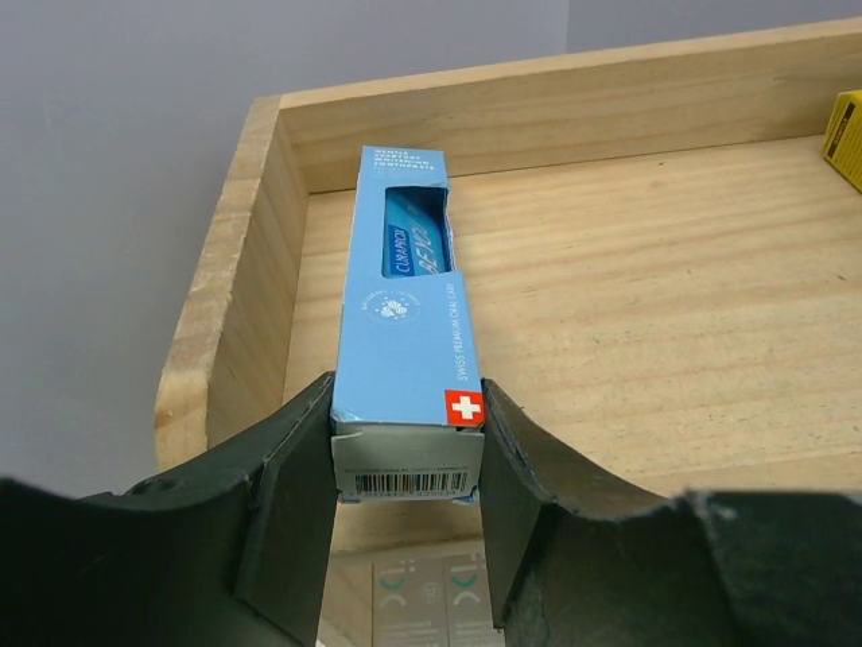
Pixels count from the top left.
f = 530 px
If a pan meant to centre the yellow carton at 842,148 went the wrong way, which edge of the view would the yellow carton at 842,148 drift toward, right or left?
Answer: Right.
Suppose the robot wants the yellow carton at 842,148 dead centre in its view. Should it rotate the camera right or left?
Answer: Right.
